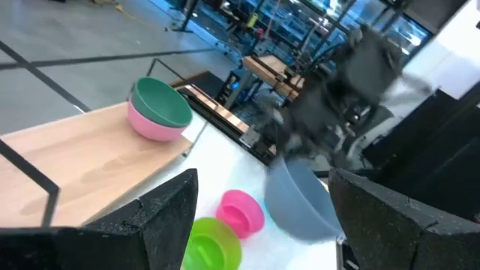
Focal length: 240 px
Prompt: How far does the TCP still need to travel forward to reach the level of the lime green bowl near (214, 247)? A rough figure will do. Don't use digits.
Response: Twenty-nine centimetres

Prompt: Which one, up or down in the camera frame, makes the tool point straight at the lime green bowl near (214, 247)?
Response: Down

Prompt: What's the left-right separation from the fingertips to the lime green bowl near (214, 247)? A rough figure will do. Don't use digits.
Response: Left seven centimetres

